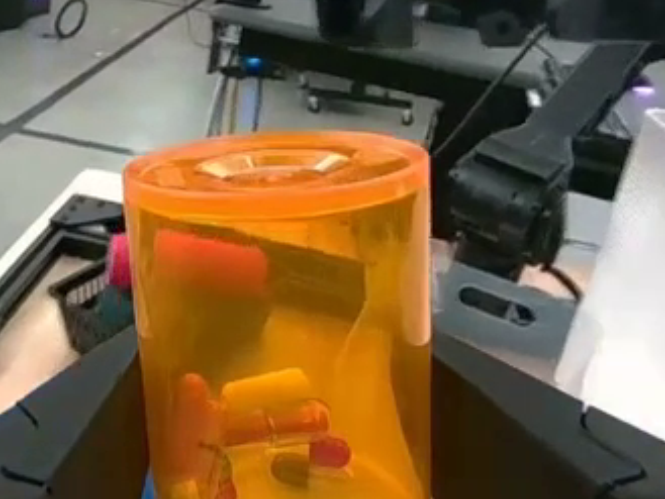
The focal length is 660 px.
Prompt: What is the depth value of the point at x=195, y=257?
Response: 79 mm

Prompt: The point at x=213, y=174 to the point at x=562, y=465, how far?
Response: 52 mm

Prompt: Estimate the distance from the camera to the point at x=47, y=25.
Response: 4369 mm

